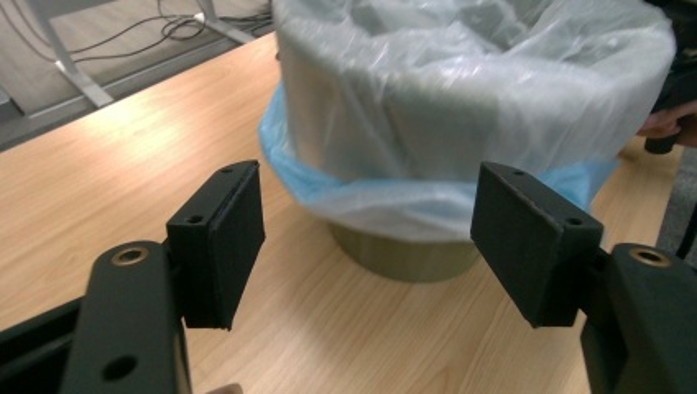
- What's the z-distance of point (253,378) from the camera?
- About 10.0 inches.
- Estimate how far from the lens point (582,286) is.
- About 3.0 inches.
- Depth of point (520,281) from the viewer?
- About 3.4 inches.
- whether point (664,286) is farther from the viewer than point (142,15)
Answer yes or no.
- No.
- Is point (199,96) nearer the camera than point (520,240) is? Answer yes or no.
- No.
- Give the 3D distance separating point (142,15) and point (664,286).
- About 98.9 inches.
